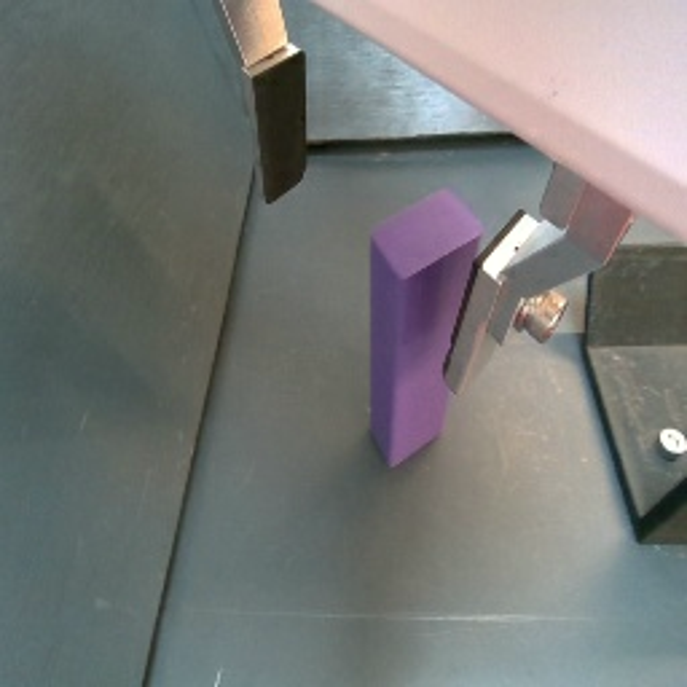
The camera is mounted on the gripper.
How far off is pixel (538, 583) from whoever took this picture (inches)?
7.1 inches
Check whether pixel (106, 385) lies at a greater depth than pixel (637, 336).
No
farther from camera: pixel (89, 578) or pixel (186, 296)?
Pixel (186, 296)
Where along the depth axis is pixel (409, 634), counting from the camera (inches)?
6.9 inches
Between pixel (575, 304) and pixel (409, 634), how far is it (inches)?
6.8 inches
